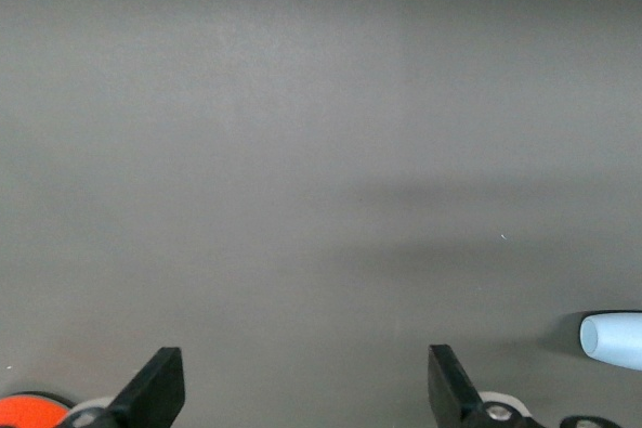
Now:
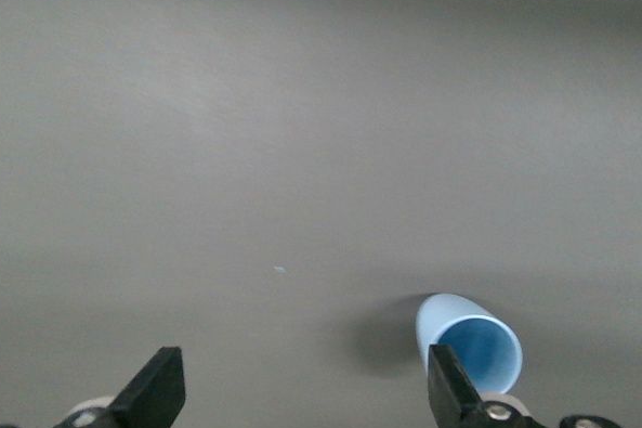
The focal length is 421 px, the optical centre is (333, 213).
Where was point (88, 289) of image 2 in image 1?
[346, 267]
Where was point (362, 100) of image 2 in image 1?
[577, 91]
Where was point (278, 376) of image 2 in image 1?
[500, 321]
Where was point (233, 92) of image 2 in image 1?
[466, 94]
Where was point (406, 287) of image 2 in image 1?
[607, 244]
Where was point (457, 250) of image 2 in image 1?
out of view
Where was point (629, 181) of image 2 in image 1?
out of view
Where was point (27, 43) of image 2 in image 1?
[287, 67]
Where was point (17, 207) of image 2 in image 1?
[285, 206]
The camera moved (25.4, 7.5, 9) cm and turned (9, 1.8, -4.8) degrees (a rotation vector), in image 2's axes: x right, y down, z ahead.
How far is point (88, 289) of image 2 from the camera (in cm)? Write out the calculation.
Match in image 1: (346, 267)
Lens distortion: small
With the camera's turn undone = (346, 267) rotated by (-9, -1.8, 4.8) degrees = (325, 336)
Shift in x = 325 - 88 = 237 px
Pixels from centre = 325 - 333 = -8 px
Depth = (focal length * move right - pixels from centre * move ahead) / shift = (421 * 25.4 - (-8) * 9) / 237 = (10693.4 - (-72)) / 237 = 10765.4 / 237 = 45.4 cm
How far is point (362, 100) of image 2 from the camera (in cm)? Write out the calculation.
Match in image 1: (577, 91)
Lens distortion: small
With the camera's turn undone = (577, 91) rotated by (-9, -1.8, 4.8) degrees = (559, 181)
Shift in x = 559 - 362 = 197 px
Pixels from centre = 559 - 333 = 226 px
Depth = (focal length * move right - pixels from centre * move ahead) / shift = (421 * 25.4 - 226 * 9) / 197 = (10693.4 - 2034) / 197 = 8659.4 / 197 = 44.0 cm
